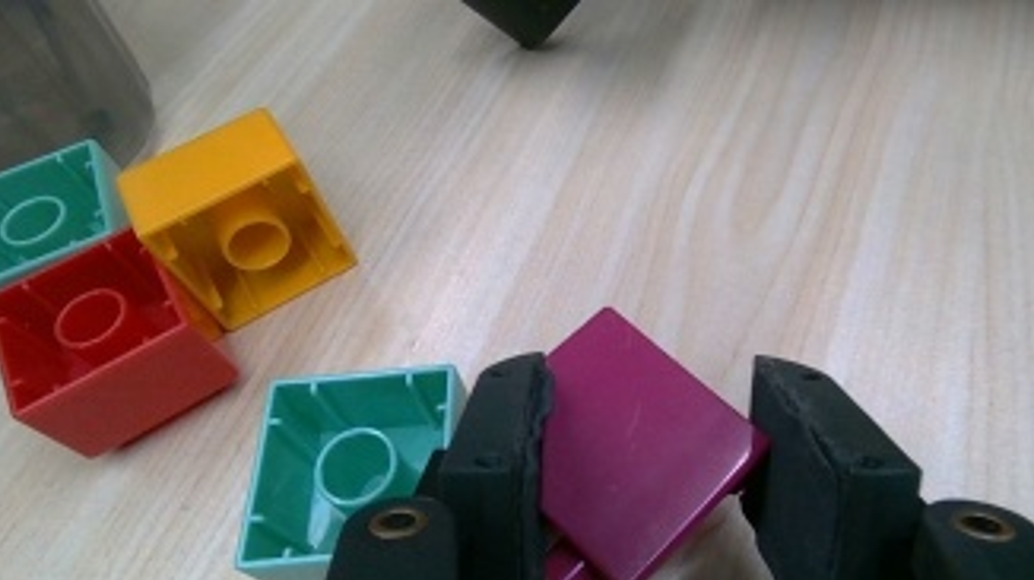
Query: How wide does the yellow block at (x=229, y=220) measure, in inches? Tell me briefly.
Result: About 1.2 inches, judging by the image.
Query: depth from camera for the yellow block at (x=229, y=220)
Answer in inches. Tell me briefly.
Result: It's 5.2 inches away.
